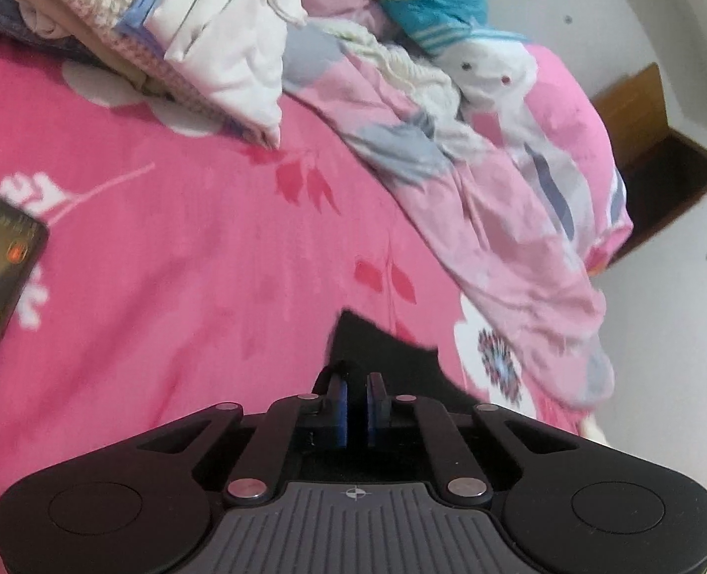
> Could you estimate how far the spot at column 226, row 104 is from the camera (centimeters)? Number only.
28.8
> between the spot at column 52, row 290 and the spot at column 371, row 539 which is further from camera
spot at column 52, row 290
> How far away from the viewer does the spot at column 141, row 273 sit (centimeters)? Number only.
18.9
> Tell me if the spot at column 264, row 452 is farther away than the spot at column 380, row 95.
No
